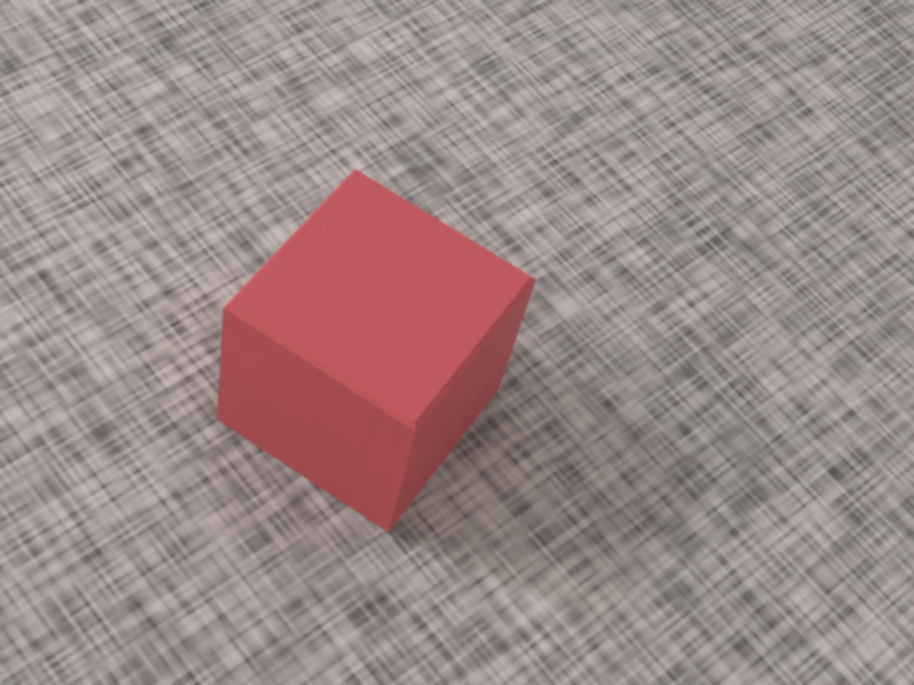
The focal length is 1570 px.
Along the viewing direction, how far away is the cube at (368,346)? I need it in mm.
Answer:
I'd say 393 mm.
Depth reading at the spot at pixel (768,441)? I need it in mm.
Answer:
It's about 466 mm away.
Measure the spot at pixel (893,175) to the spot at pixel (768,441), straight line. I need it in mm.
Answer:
~123 mm
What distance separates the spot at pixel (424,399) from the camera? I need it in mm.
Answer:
I'd estimate 387 mm.
